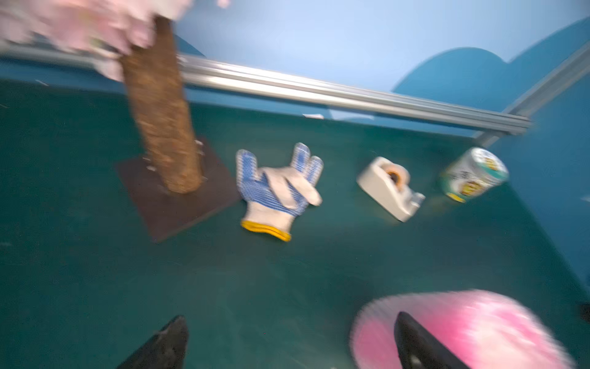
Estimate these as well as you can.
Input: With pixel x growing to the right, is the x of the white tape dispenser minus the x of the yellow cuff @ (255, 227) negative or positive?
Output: Positive
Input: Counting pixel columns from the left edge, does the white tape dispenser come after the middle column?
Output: Yes
